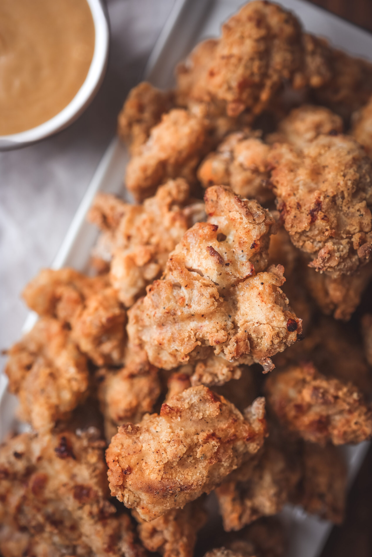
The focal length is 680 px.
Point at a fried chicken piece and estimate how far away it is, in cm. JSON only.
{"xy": [204, 284], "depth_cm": 21.6}
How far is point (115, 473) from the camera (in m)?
0.221
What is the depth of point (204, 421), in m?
0.223
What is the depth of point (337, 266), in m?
0.226
